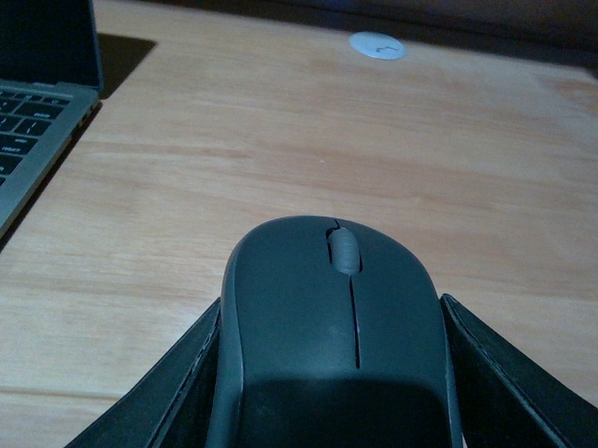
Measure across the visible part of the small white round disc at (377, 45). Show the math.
True size ≈ 7.4 cm
Endpoints: (349, 41), (405, 50)
Size in the image = √((405 − 349)² + (50 − 41)²) = 57 px
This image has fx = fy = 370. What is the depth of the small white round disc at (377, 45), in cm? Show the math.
Distance = focal length × true size ÷ size in the image = 370 × 7.4 ÷ 57 = 48.0 cm
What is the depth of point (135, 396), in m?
0.064
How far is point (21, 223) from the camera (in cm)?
21.7
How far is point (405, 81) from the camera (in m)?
0.423
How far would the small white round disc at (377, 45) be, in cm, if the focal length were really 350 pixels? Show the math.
Distance = focal length × true size ÷ size in the image = 350 × 7.4 ÷ 57 = 45.4 cm
